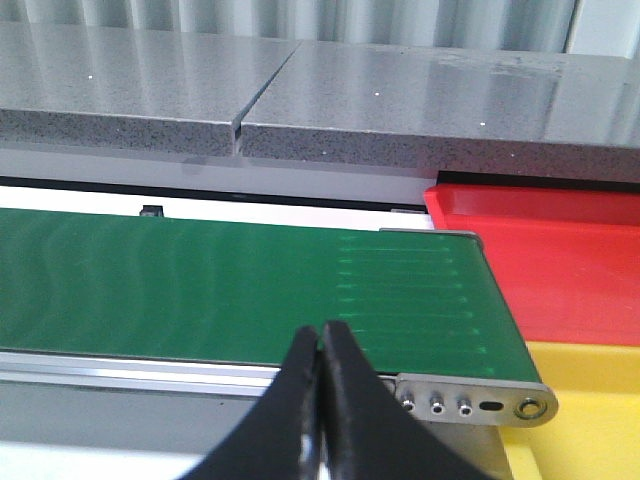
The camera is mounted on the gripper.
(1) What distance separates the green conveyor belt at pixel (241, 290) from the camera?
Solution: 12.1 in or so.
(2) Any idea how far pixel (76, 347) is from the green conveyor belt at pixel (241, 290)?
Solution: 3.7 in or so.
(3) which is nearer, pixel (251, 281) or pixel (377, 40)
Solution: It looks like pixel (251, 281) is nearer.
